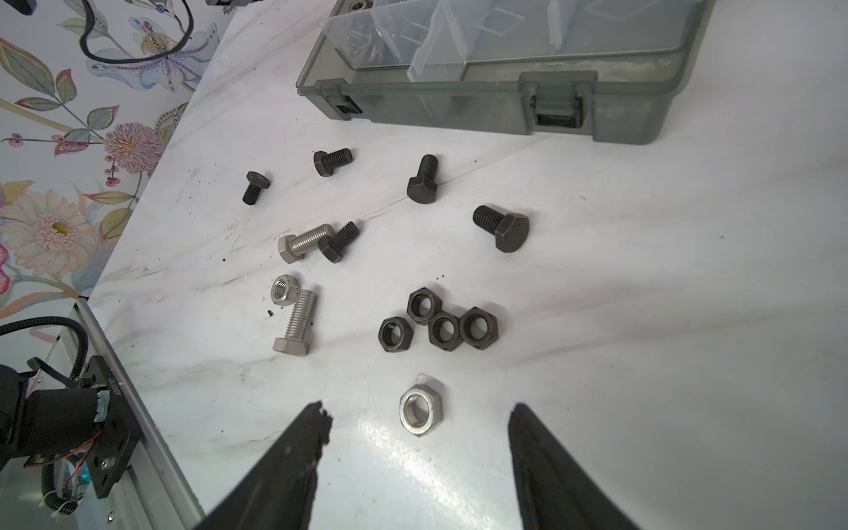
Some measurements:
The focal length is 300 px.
(1) From this photo, how wide is the silver hex nut?
Solution: Maybe 0.028 m.
(2) What depth does the camera see the silver hex nut at?
Solution: The depth is 0.186 m.
